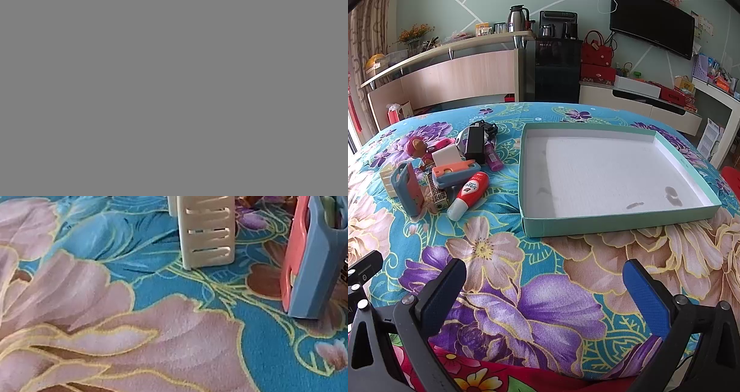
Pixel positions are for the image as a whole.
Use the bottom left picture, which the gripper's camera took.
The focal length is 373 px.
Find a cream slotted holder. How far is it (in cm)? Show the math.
Position in the image: (202, 220)
Endpoints: (178, 222), (235, 214)
Size in pixels = √((235 − 178)² + (222 − 214)²) = 58 px
Real size ≈ 3.2 cm
Depth = focal length × real size ÷ size in pixels = 373 × 3.2 ÷ 58 = 20.6 cm
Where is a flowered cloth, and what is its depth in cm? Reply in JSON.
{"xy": [100, 366], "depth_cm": 18.3}
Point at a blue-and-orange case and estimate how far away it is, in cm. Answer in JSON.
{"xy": [315, 251], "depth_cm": 15.6}
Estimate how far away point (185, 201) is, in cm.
18.7
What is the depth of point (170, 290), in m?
0.21
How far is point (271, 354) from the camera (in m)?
0.18
